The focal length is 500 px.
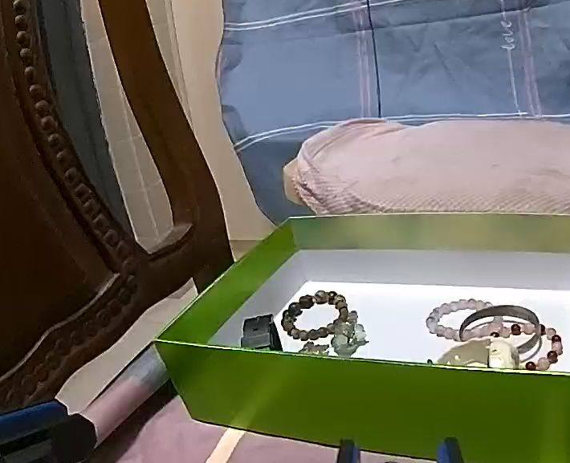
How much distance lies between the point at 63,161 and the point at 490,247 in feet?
1.134

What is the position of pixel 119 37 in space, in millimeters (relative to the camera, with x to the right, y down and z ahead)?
(-154, -176, 401)

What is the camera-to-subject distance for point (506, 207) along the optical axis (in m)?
0.396

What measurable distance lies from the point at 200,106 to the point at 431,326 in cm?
120.1

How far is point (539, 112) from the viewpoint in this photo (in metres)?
0.895

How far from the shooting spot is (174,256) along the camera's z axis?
41.9cm

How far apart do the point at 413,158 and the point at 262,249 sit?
0.735 feet

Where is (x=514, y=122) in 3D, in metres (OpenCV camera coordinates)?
(0.328, -0.175, 0.668)

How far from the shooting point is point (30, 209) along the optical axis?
0.322 metres

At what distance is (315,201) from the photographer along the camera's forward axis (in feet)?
1.791

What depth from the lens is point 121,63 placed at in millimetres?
408

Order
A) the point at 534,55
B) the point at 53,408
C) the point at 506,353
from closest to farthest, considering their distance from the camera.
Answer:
the point at 53,408
the point at 506,353
the point at 534,55

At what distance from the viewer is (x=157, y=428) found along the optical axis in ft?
1.113

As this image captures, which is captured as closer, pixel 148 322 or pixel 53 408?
pixel 53 408

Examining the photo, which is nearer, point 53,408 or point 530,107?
point 53,408

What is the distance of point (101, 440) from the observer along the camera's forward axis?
1.013 feet

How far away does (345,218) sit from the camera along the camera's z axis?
0.442 metres

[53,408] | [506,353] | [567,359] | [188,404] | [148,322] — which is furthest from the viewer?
[148,322]

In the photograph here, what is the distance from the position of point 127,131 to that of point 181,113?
93.0cm

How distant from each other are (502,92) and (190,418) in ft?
2.909

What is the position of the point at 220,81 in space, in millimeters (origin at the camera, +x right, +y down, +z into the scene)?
(-158, -344, 1092)

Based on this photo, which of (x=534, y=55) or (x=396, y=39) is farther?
(x=396, y=39)

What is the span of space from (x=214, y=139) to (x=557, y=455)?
4.401ft
